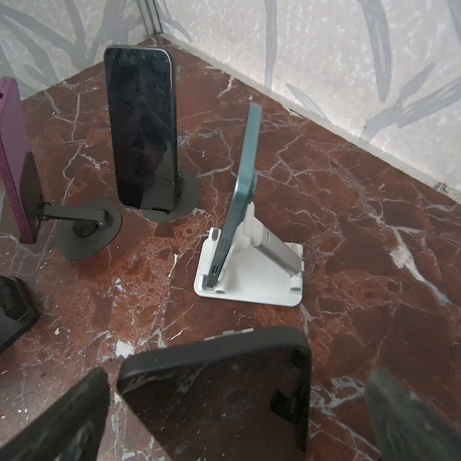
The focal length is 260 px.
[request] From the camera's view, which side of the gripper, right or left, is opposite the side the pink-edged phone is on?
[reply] right
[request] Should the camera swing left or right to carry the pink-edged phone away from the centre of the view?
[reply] right
